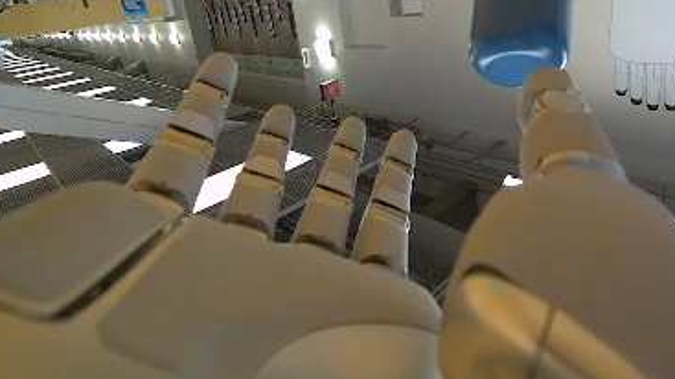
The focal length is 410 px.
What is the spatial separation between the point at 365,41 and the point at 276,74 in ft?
6.696

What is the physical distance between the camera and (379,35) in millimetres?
5671

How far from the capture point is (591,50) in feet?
14.016

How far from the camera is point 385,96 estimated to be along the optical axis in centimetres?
598.6

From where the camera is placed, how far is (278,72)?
23.751ft

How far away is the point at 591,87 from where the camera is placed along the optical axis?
14.428ft

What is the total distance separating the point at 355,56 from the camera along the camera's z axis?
6086mm

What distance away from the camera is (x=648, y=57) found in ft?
13.005

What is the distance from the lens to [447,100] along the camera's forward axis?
5.323 meters

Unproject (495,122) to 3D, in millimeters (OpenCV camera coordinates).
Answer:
(2054, -807, 5018)

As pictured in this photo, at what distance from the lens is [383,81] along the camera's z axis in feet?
19.389

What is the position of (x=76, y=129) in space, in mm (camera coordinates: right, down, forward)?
(-3117, -699, 5275)

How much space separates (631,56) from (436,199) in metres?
2.770

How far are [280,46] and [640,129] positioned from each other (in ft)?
18.019

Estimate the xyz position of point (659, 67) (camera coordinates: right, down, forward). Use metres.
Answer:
(3.451, -1.207, 3.922)

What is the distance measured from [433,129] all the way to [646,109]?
2.556 m
